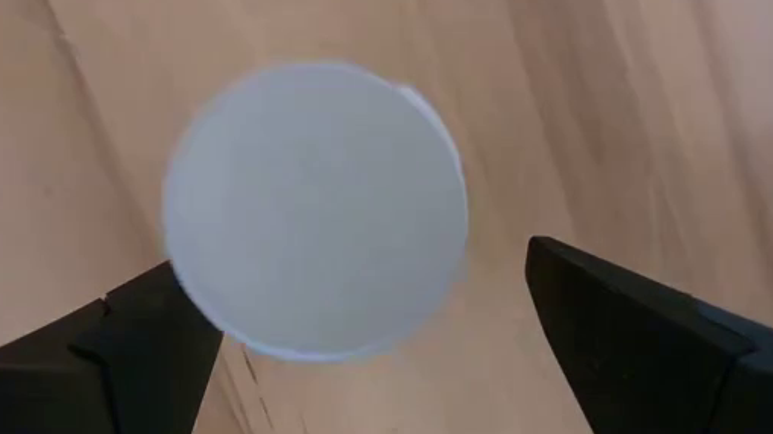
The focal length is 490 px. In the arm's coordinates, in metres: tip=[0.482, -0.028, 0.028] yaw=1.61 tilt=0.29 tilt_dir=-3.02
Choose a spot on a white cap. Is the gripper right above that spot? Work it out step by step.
White cap: at (318, 202)
Spot straight below the gripper: (387, 254)
Offset right in the picture ≈ -0.013 m
Offset up in the picture ≈ 0.017 m
Picture right, in the arm's axes = (cos(yaw), sin(yaw)) = (cos(1.61), sin(1.61)) = (-0.039, 0.999)
Picture up, in the arm's axes = (-sin(yaw), cos(yaw)) = (-0.999, -0.039)
Move = offset right * picture right + offset up * picture up = -0.013 * (-0.039, 0.999) + 0.017 * (-0.999, -0.039) = (-0.016, -0.014) m
Goal = tip + move = (0.482, -0.028) + (-0.016, -0.014) = (0.466, -0.042) m
Length of the move = sqrt((-0.016)^2 + (-0.014)^2) = 0.021 m
Lined up (within 0.02 m)? 0.021 >= 0.02, so no
